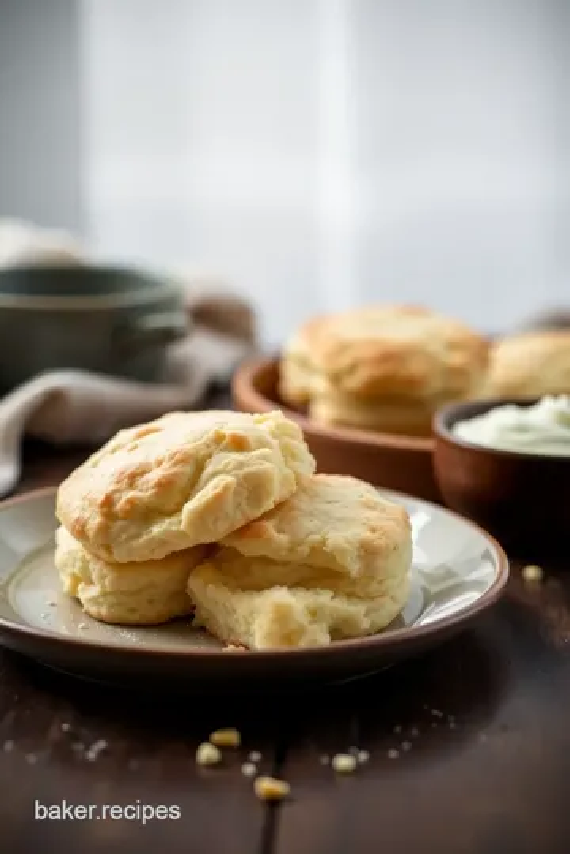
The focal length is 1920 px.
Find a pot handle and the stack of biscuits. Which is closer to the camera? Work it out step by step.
Pot handle: at (154, 331), depth ≈ 82.7 cm
Stack of biscuits: at (230, 533), depth ≈ 52.5 cm
Comparison: 52.5 < 82.7
Answer: stack of biscuits
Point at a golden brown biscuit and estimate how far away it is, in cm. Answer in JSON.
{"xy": [181, 483], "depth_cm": 52.9}
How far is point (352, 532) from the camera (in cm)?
53.2
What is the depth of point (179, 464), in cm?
53.3
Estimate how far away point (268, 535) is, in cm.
52.1
